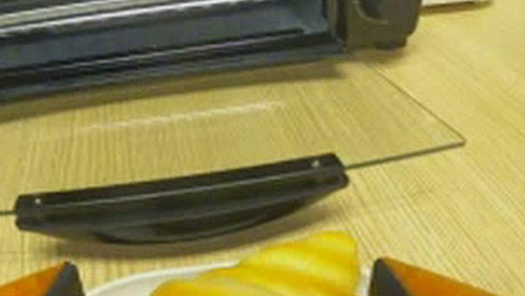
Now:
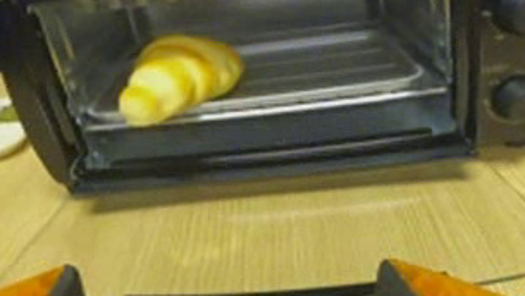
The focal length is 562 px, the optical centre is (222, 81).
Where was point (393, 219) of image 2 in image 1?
[272, 115]
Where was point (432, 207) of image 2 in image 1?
[309, 102]
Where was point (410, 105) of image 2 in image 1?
[281, 7]
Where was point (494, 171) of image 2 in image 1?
[367, 69]
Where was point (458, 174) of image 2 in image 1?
[332, 73]
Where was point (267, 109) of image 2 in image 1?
[140, 9]
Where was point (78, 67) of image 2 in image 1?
out of view
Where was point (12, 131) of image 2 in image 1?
out of view
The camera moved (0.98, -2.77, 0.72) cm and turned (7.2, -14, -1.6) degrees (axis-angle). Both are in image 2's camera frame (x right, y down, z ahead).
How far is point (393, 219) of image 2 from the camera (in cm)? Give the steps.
Match in image 1: (272, 115)
Lens distortion: too large to triangulate
Estimated depth ≈ 35.7 cm
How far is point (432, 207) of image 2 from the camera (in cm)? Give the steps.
Match in image 1: (309, 102)
Lens distortion: too large to triangulate
Estimated depth ≈ 36.3 cm
